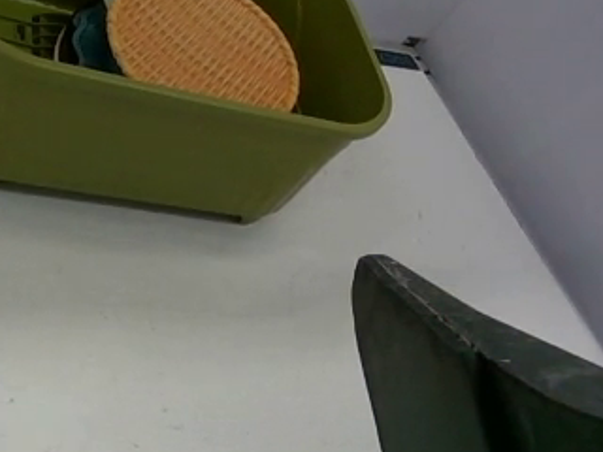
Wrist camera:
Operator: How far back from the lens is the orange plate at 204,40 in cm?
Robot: 63.7 cm
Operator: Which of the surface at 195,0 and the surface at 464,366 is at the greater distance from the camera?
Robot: The surface at 195,0
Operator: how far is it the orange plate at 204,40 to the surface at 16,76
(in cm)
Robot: 21.2 cm
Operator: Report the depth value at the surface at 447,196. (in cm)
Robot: 92.0 cm
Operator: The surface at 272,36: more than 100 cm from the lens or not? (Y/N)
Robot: N
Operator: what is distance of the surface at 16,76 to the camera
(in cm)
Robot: 46.4 cm
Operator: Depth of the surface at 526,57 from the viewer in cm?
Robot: 102.6 cm
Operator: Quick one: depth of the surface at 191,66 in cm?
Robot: 61.3 cm
